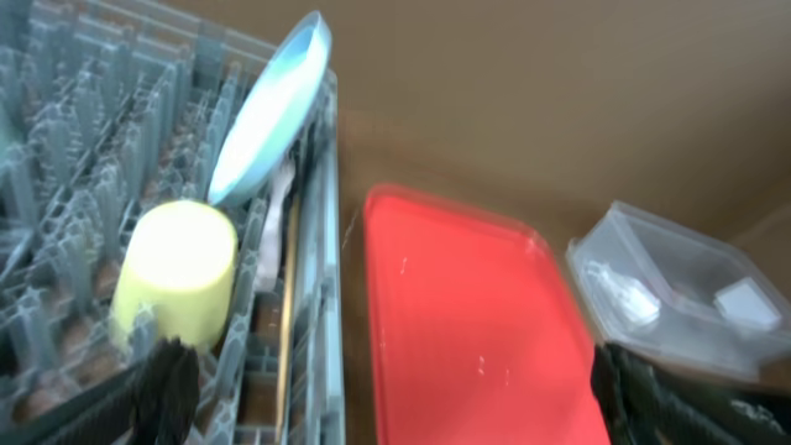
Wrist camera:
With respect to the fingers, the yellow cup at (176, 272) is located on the left.
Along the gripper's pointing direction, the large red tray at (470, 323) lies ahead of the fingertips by 28.2 centimetres.
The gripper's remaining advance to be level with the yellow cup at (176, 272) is 11.8 centimetres.
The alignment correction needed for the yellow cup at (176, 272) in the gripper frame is 12.3 centimetres to the left and 5.2 centimetres down.
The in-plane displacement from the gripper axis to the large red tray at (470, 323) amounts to 8.2 centimetres to the right and 22.4 centimetres down.
